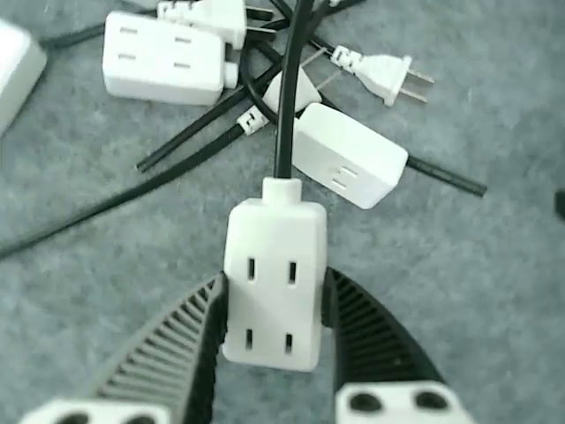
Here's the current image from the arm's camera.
Query: What distance is the plug located at (x=275, y=260) from the camera at in inches? Return JSON.
Result: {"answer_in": 5.0}
Query: Need to know how long the plug located at (x=275, y=260) is before moving on. Give it in inches. Return JSON.
Result: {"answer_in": 2.3}
Query: How far should the jaws open to grab the plug located at (x=275, y=260) in inches? Return JSON.
Result: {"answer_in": 1.2}
